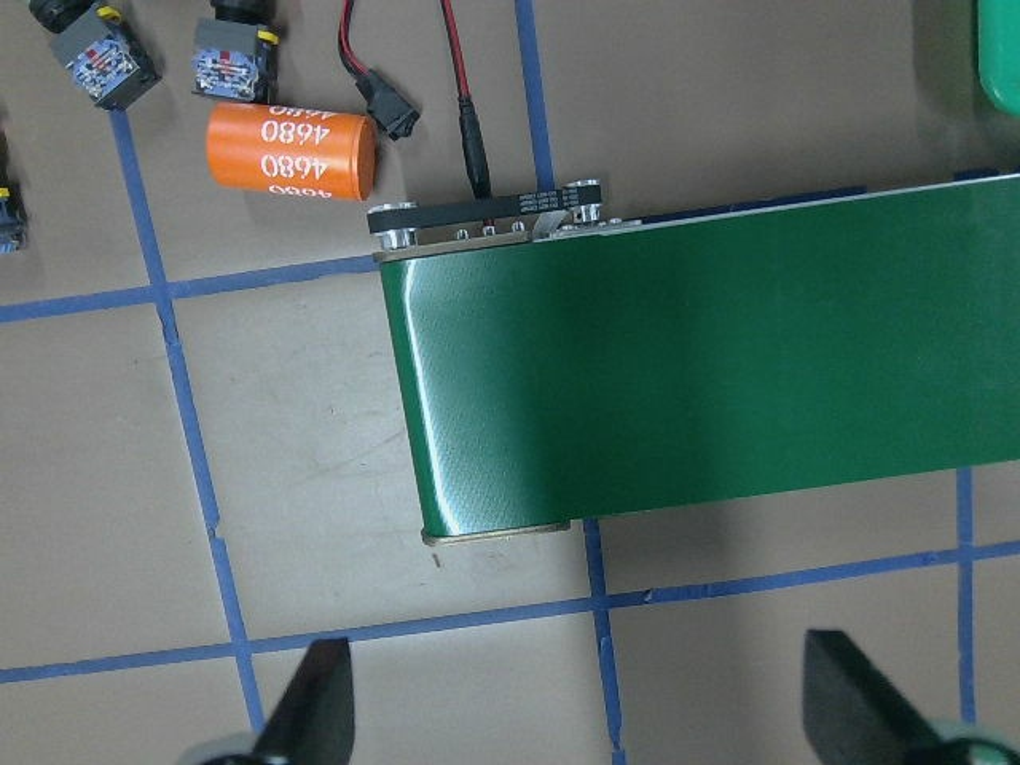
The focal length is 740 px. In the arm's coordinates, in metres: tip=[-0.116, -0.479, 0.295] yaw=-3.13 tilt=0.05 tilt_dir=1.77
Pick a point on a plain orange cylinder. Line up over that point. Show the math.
Plain orange cylinder: at (278, 150)
Where the gripper would land: (537, 424)
Error right in the picture ≈ -0.132 m
Error up in the picture ≈ 0.146 m
Picture right, in the arm's axes = (cos(yaw), sin(yaw)) = (cos(-3.13), sin(-3.13)) = (-1.000, -0.012)
Picture up, in the arm's axes = (-sin(yaw), cos(yaw)) = (0.012, -1.000)
Move = error right × picture right + error up × picture up = -0.132 × (-1.000, -0.012) + 0.146 × (0.012, -1.000) = (0.134, -0.144) m
Goal = tip + move = (-0.116, -0.479) + (0.134, -0.144) = (0.018, -0.623) m
Distance to move = √(0.134² + (-0.144)²) = 0.197 m
Lined up before moving (within 0.02 m)? 0.197 ≥ 0.02, so no
